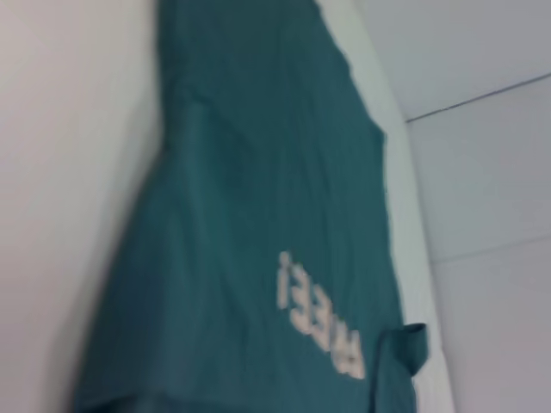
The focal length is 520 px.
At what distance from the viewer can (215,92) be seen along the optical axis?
378mm

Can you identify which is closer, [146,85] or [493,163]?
[146,85]

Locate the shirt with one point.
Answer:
(258, 215)

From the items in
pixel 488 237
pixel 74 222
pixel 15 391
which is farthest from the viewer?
pixel 488 237

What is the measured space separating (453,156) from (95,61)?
103.6 centimetres

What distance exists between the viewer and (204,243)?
29.2 cm

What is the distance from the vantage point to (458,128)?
1206mm

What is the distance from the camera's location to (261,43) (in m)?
0.499

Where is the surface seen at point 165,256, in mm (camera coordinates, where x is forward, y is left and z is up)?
(253, 50, -23)

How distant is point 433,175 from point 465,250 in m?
0.201

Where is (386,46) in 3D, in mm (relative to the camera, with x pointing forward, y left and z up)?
(1115, -246, 345)

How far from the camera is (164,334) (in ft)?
0.752

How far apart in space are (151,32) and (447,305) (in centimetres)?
86.0

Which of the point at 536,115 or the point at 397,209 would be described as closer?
the point at 397,209

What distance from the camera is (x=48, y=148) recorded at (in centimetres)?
22.6

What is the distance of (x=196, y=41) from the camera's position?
373mm

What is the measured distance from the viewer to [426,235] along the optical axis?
3.658 ft

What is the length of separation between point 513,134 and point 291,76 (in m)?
0.757
